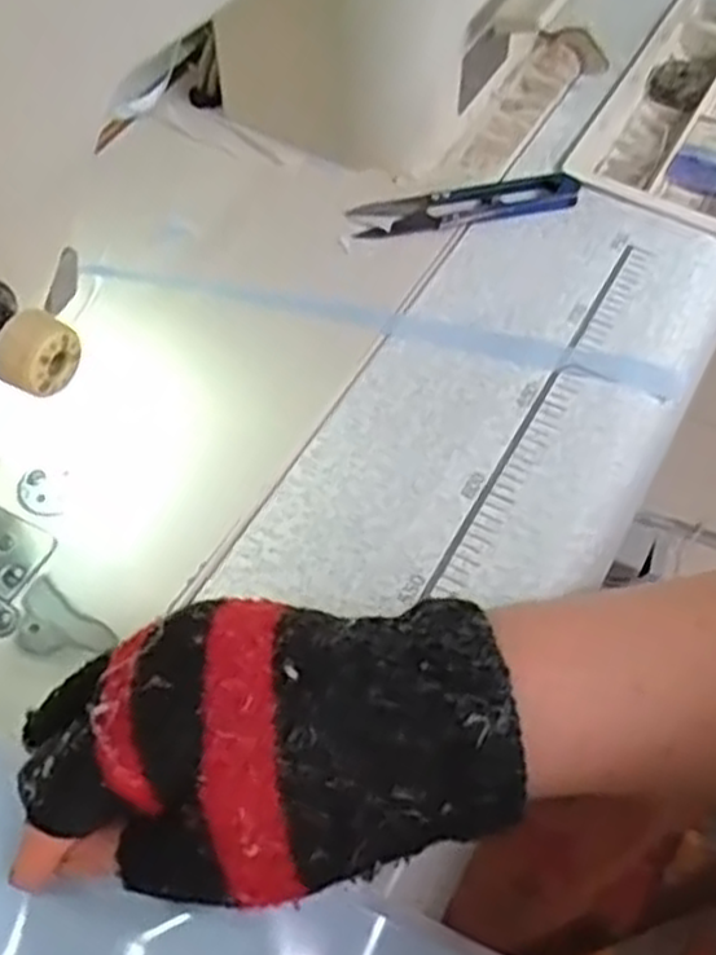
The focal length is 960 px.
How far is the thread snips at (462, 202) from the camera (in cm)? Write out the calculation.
Endpoints: (355, 223), (580, 185)
Physical size ≈ 10.4 cm
Apparent size = √((580 - 355)² + (223 - 185)²) = 228 px
Distance from the camera = focal length · physical size / apparent size = 960 · 10.4 / 228 = 43.8 cm
